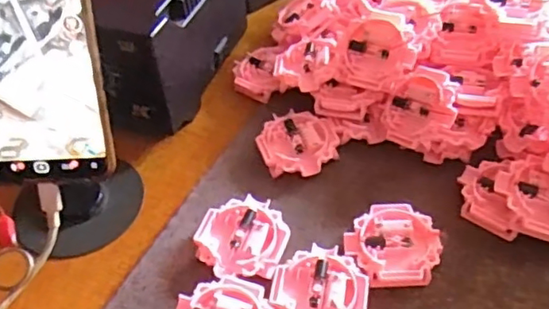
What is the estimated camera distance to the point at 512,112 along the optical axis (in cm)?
37.6

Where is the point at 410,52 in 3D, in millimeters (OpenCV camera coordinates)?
(90, -68, 382)

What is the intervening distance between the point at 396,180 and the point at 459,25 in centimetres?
12.0

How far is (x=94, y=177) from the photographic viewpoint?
0.331 m

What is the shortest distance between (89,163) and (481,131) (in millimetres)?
242

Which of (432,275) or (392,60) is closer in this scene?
(432,275)

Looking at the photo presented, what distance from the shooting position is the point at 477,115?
1.227 ft

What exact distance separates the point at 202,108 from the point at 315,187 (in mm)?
115

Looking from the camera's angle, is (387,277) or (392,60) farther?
(392,60)

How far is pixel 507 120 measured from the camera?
14.74 inches

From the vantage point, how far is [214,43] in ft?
1.455

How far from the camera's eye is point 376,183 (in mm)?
381

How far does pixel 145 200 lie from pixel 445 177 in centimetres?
19.8

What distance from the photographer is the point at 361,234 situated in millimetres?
337

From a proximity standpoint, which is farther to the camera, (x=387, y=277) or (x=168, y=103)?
(x=168, y=103)

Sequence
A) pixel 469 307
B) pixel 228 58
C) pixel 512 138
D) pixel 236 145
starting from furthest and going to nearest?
pixel 228 58
pixel 236 145
pixel 512 138
pixel 469 307

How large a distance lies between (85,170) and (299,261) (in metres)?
0.130

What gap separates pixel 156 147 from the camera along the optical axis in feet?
1.379

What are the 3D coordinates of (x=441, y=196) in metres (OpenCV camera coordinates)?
(0.107, 0.027, 0.367)

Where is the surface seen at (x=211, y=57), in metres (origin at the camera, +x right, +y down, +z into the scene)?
(-0.047, -0.072, 0.445)

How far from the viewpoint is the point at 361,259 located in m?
0.327

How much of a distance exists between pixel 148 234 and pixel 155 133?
0.273ft

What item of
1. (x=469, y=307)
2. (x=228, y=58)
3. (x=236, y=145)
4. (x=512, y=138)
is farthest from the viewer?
(x=228, y=58)
